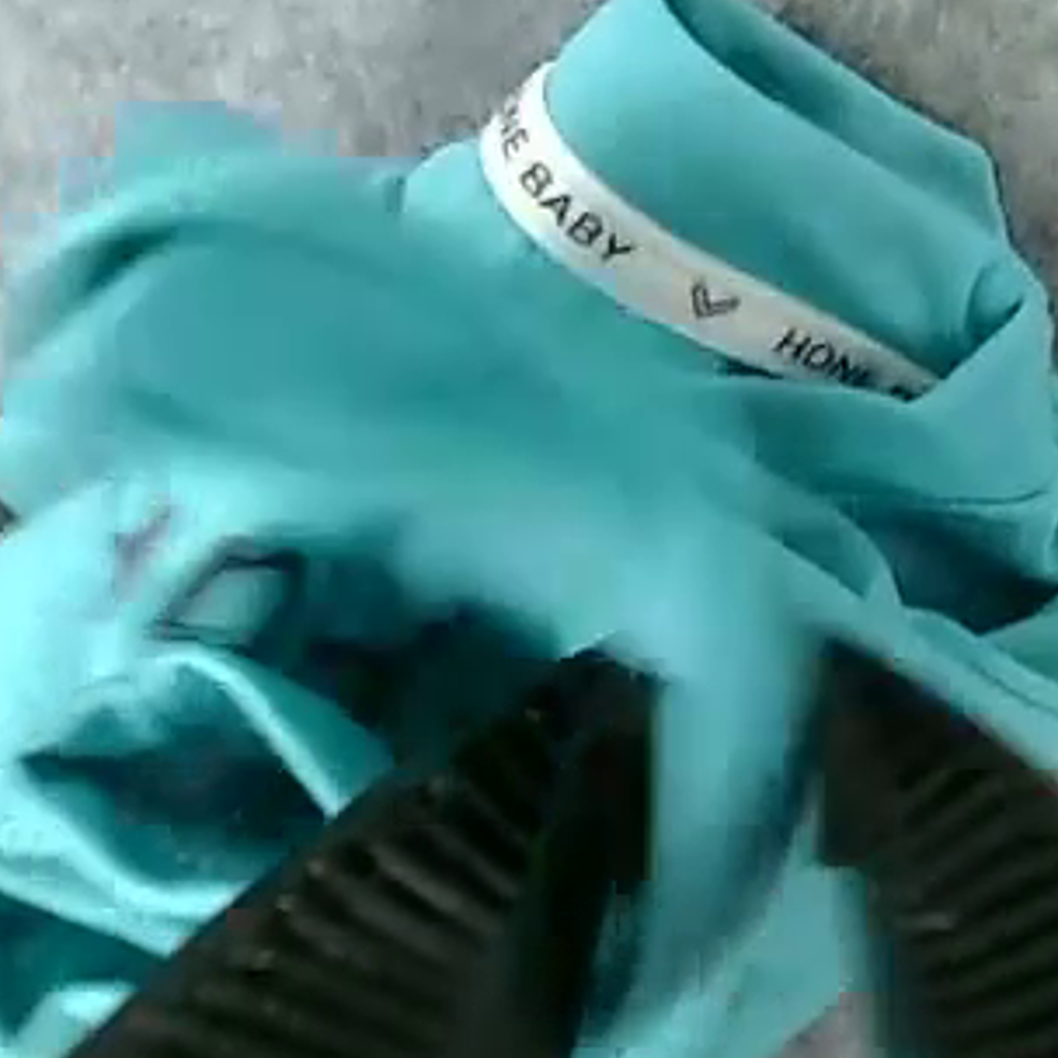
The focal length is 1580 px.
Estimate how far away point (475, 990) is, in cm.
9.0
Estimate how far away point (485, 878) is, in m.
0.099
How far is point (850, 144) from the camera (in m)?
0.161
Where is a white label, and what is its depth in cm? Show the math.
Position in the image: (718, 280)
Edges: (498, 115), (823, 382)
Apparent size = sqrt((823 - 498)**2 + (382 - 115)**2) = 421 px
True size ~ 4.2 cm
Distance from the camera = focal length * true size / apparent size = 1580 * 4.2 / 421 = 15.8 cm
